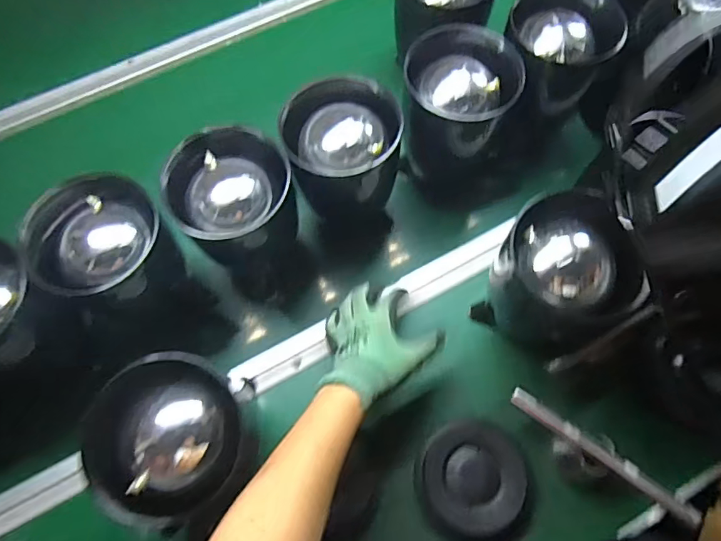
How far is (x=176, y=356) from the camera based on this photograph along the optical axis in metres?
0.407

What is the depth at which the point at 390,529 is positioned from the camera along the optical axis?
53.4 cm

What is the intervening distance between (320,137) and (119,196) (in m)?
0.220

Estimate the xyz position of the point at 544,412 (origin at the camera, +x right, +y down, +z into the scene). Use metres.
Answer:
(0.195, 0.151, 0.511)

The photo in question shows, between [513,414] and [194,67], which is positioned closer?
[513,414]

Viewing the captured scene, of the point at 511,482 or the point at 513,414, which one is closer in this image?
the point at 511,482

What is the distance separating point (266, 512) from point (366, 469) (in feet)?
0.730

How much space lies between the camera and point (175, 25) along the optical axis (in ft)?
3.002

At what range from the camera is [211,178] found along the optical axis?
0.518 metres

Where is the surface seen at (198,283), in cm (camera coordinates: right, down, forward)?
(-19.9, 1.7, 59.1)

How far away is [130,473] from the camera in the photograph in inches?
15.86

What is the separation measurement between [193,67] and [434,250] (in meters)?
0.495

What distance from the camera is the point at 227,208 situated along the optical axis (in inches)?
20.16

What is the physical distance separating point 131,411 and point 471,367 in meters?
0.385

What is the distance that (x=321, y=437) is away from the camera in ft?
1.307

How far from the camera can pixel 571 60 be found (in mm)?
579

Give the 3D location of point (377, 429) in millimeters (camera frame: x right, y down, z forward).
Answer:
(19, 185, 558)

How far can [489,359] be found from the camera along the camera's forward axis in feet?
1.980

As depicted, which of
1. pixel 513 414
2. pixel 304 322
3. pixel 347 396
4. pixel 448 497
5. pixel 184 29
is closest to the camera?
pixel 347 396

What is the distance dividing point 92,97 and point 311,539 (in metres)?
0.758

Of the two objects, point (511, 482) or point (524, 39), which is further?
point (524, 39)

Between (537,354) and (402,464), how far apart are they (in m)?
0.215

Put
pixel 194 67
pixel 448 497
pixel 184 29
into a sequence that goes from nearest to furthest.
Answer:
pixel 448 497 < pixel 194 67 < pixel 184 29
